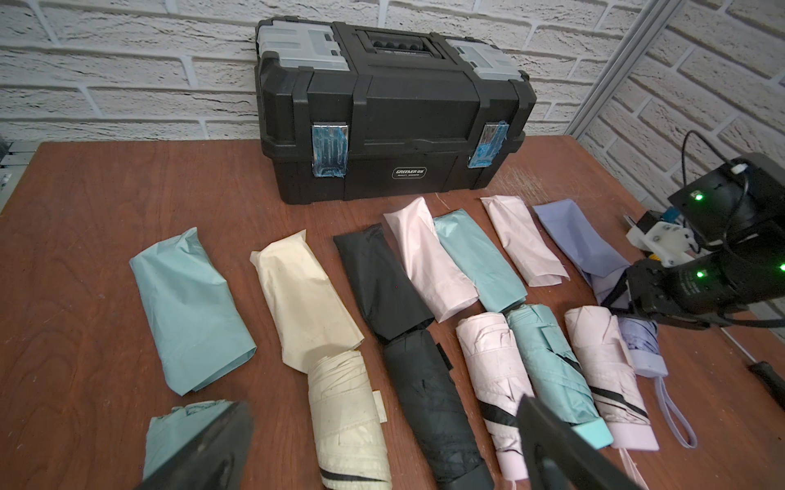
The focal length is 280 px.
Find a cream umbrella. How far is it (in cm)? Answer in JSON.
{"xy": [348, 419], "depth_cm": 24.9}
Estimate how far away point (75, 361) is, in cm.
27.8
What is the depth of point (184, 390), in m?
0.269
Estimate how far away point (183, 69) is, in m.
0.445
